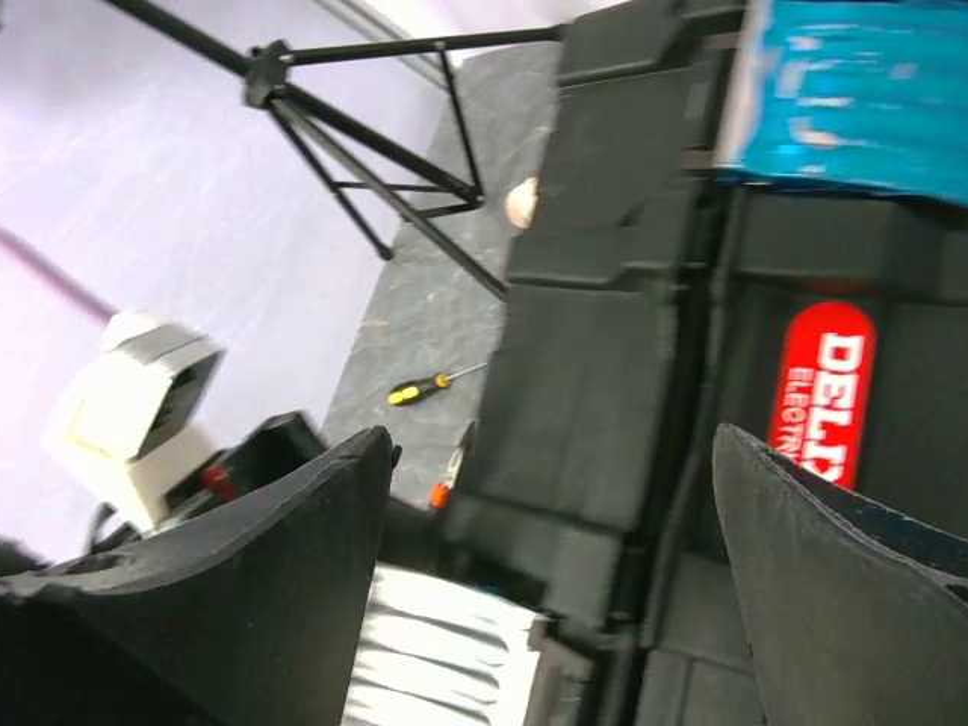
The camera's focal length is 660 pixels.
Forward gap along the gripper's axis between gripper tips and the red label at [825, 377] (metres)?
Approximately 0.045 metres.

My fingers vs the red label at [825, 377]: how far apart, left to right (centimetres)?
8.5 centimetres right.

